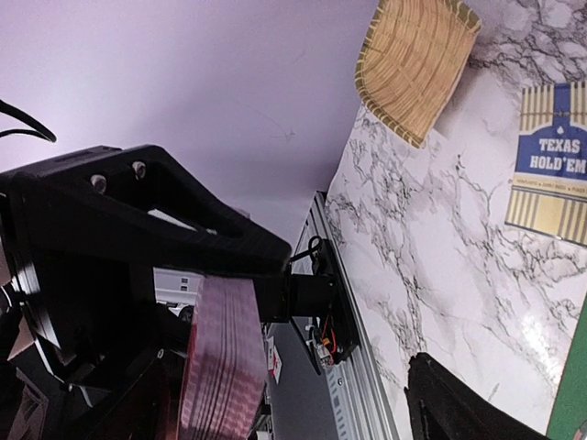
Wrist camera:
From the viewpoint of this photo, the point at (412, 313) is 27.3 centimetres away.
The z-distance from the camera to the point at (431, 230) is 26.6 centimetres.
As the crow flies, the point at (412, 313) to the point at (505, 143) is 17.3 centimetres.
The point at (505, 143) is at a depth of 18.7 centimetres.
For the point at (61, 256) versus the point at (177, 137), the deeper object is the point at (177, 137).
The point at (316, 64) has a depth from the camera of 45.7 centimetres.
